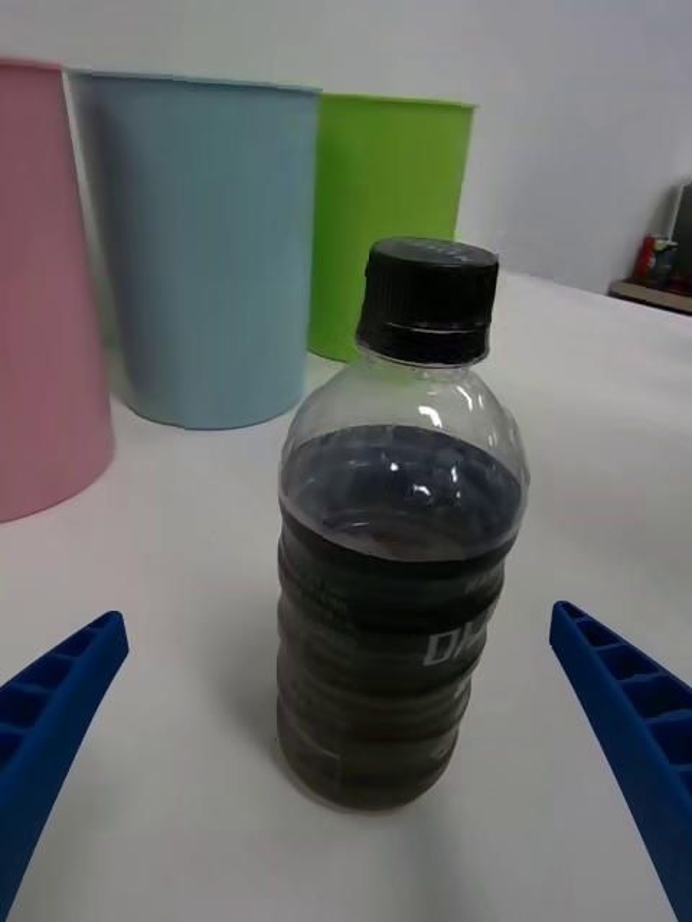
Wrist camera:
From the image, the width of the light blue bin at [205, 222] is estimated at 0.142 meters.
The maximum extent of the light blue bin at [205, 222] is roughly 0.220 meters.
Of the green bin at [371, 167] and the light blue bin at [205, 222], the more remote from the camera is the green bin.
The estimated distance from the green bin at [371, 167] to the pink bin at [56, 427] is 0.318 meters.
